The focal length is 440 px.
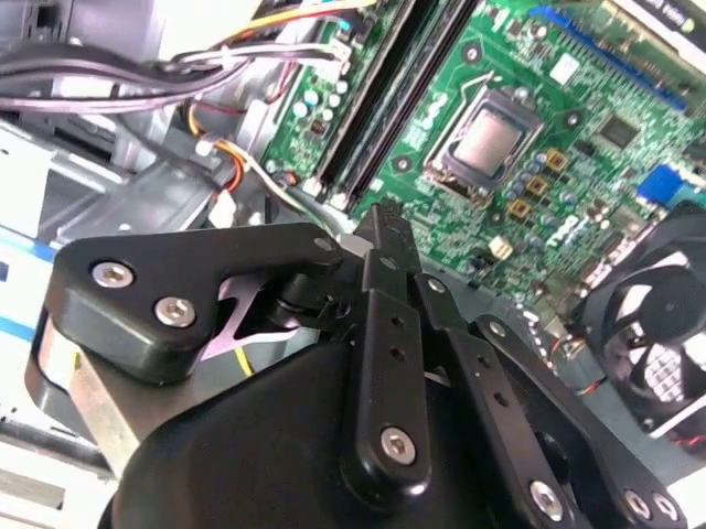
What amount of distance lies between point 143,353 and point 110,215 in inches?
5.17

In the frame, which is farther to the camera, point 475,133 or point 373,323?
point 475,133

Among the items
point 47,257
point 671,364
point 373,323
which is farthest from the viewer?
point 671,364

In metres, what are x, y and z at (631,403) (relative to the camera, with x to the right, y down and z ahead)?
(0.138, 0.071, 0.213)

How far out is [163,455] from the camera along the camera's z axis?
2.24 inches

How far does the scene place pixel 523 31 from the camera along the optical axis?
0.791ft

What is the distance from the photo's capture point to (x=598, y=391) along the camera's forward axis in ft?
0.85

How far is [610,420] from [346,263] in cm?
20.7

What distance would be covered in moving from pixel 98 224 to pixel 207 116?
140 mm

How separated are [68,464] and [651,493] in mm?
229

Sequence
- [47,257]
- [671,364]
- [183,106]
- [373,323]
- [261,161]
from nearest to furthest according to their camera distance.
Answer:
[373,323] < [47,257] < [671,364] < [183,106] < [261,161]

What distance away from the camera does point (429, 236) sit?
0.31 m

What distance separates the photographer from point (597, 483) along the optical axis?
0.09m

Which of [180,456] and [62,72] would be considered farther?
[62,72]

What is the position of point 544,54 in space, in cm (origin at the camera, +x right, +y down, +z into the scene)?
(11.0, -11.8, 24.7)

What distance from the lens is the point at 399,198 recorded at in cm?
29.4

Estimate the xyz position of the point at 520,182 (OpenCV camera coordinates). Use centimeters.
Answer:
(10.8, -5.1, 28.0)

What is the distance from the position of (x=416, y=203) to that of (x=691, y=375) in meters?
0.17

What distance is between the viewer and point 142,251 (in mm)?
84

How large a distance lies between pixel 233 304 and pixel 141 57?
24.6 cm

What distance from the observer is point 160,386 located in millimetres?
75

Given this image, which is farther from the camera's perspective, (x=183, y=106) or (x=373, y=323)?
(x=183, y=106)

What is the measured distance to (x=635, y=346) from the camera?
229 millimetres
